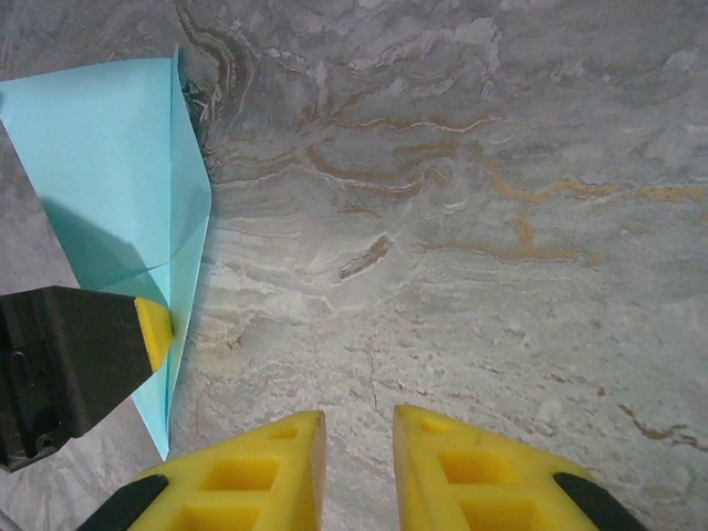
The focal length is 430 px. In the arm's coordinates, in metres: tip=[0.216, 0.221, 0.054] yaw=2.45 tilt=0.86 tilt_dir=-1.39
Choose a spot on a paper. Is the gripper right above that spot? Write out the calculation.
Paper: pixel (102, 135)
Going straight down, the gripper lands at: (453, 395)
Offset right in the picture ≈ -0.203 m
Offset up in the picture ≈ 0.123 m
Picture right, in the arm's axes = (cos(yaw), sin(yaw)) = (cos(2.45), sin(2.45)) = (-0.770, 0.638)
Picture up, in the arm's axes = (-sin(yaw), cos(yaw)) = (-0.638, -0.770)
Move = offset right × picture right + offset up × picture up = -0.203 × (-0.770, 0.638) + 0.123 × (-0.638, -0.770) = (0.078, -0.224) m
New position = tip + move = (0.216, 0.221) + (0.078, -0.224) = (0.294, -0.003) m
Distance to move = √(0.078² + (-0.224)²) = 0.237 m
Lined up (within 0.02 m)? 0.237 ≥ 0.02, so no
